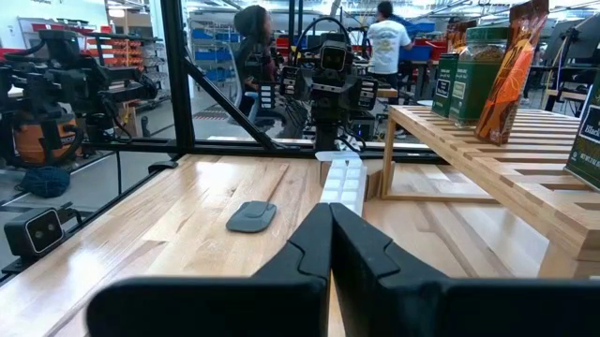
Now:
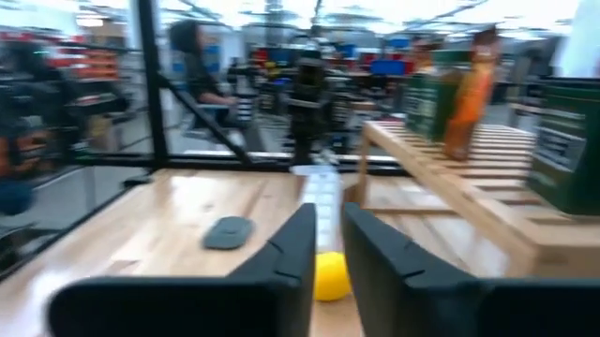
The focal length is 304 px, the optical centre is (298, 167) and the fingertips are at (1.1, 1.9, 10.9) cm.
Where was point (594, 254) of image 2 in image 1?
out of view
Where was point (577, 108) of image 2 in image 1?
out of view
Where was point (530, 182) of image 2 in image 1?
[574, 165]
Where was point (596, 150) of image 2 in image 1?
out of view
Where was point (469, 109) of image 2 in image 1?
[507, 89]
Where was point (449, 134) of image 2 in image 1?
[484, 116]
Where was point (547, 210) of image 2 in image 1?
[595, 194]
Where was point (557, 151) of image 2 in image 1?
out of view
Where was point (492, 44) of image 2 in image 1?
[532, 19]
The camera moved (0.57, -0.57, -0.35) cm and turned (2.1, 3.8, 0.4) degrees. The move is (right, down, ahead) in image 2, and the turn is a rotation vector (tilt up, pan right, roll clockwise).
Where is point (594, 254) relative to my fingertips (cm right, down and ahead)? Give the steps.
Same point in image 1: out of view, so can't triangulate
Estimated depth ~ 15.2 cm
Right of the camera = (x - centre x) * depth / focal length = (594 - 298) * 15.2 / 304 = 14.8 cm
Down from the camera = (y - centre y) * depth / focal length = (254 - 167) * 15.2 / 304 = 4.3 cm
Offset = (right, down, depth) - fingertips = (14.8, 4.3, 15.2) - (1.1, 1.9, 10.9) = (13.7, 2.4, 4.3) cm
If I closed now, would that point be between the fingertips? no
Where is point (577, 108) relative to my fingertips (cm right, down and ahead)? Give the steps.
Same point in image 1: out of view, so can't triangulate
Estimated depth ~ 18.2 cm
Right of the camera = (x - centre x) * depth / focal length = (577 - 298) * 18.2 / 304 = 16.7 cm
Down from the camera = (y - centre y) * depth / focal length = (108 - 167) * 18.2 / 304 = -3.5 cm
Offset = (right, down, depth) - fingertips = (16.7, -3.5, 18.2) - (1.1, 1.9, 10.9) = (15.6, -5.4, 7.3) cm
If I closed now, would that point be between the fingertips? no
